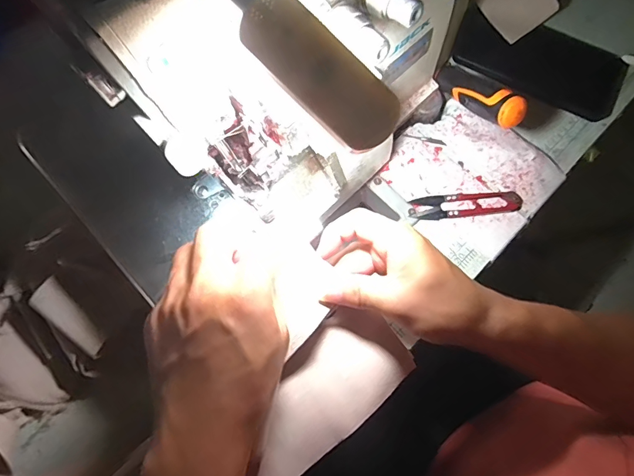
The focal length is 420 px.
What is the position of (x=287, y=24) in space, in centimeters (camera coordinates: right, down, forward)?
(-1.2, -8.8, 16.8)

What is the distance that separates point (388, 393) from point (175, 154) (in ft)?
0.651

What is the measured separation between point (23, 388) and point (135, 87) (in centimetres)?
28.6

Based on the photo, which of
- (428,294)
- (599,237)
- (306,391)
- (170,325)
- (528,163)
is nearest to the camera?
(170,325)

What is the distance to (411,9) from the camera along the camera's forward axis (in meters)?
0.218

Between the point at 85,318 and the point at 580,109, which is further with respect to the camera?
the point at 580,109

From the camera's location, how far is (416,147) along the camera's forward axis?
0.402m

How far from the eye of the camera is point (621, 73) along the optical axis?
40.9cm

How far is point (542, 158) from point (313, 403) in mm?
306

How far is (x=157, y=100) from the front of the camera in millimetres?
197

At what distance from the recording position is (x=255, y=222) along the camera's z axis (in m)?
0.282

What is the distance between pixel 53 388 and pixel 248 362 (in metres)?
0.236

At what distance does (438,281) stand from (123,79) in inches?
7.57

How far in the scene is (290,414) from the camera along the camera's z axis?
274 mm

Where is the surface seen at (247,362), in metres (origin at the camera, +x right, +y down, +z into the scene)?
(-0.033, 0.061, 0.213)

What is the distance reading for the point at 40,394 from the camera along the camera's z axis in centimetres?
35.5

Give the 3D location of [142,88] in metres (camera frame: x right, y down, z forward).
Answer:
(-0.078, -0.068, 0.190)

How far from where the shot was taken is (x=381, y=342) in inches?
11.33

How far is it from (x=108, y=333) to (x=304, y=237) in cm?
17.1

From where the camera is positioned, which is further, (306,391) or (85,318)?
(85,318)

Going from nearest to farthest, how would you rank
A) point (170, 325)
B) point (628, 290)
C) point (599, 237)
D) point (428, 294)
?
1. point (170, 325)
2. point (428, 294)
3. point (628, 290)
4. point (599, 237)

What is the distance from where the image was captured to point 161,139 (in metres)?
0.211

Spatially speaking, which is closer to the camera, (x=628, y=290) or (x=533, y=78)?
(x=533, y=78)
